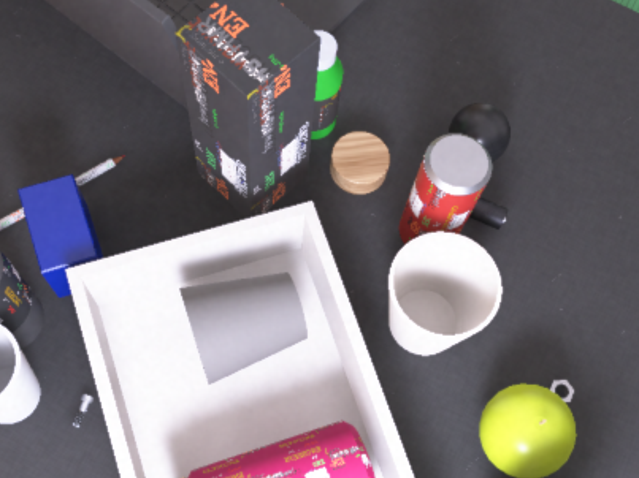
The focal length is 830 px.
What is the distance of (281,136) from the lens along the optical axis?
0.655 meters

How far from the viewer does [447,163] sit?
63.3 cm

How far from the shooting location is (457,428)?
2.255 feet

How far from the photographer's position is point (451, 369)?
2.321 feet

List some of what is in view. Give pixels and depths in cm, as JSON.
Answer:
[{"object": "cup", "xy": [243, 322], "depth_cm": 63.3}, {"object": "box", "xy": [249, 95], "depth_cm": 56.2}]

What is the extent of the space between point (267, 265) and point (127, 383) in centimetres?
15.6

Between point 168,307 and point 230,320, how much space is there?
0.101 metres

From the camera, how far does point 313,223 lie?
2.202 feet

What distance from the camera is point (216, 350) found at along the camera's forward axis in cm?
62.7

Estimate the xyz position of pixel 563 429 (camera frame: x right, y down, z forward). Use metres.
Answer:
(0.189, 0.147, 0.626)

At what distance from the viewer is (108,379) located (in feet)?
2.006

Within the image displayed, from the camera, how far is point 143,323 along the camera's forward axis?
2.309 feet

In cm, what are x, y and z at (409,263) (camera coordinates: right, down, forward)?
(7.4, 2.0, 67.6)
